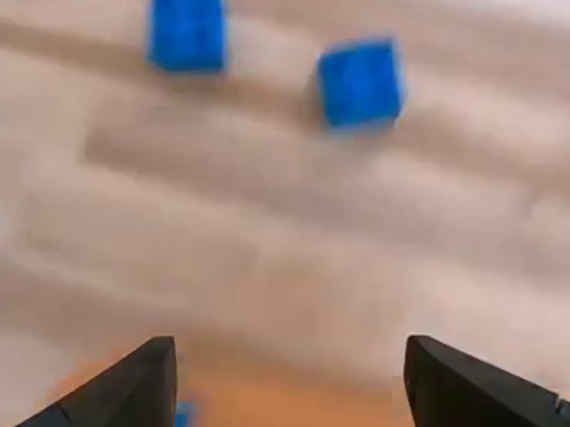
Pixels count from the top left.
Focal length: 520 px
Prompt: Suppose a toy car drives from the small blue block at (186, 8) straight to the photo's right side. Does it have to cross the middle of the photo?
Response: yes

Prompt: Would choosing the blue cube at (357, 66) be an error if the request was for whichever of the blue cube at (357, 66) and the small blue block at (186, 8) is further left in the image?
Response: yes

